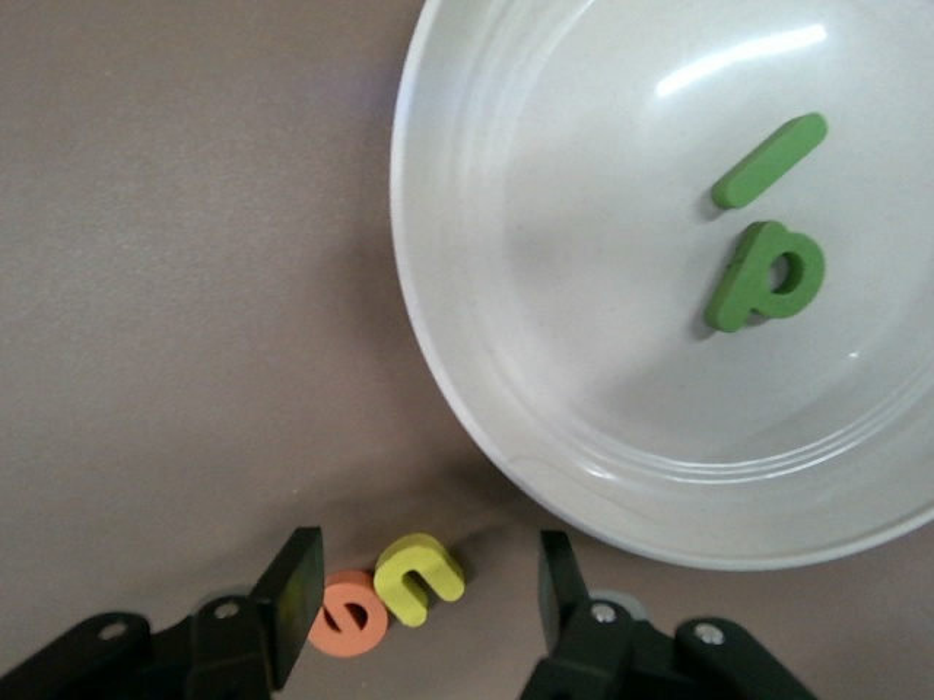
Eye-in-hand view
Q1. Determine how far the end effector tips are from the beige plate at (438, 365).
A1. Roughly 65 millimeters

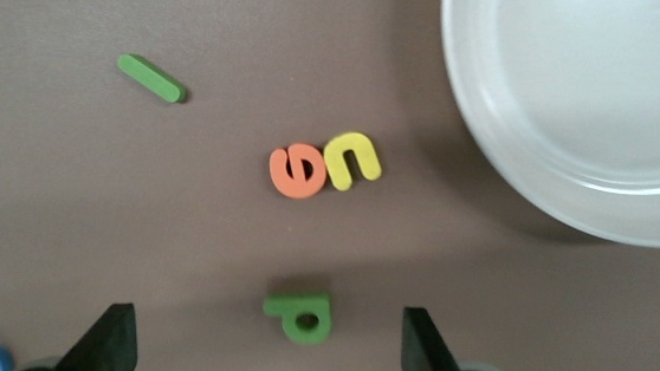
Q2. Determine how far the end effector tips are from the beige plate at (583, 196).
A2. Roughly 143 millimeters

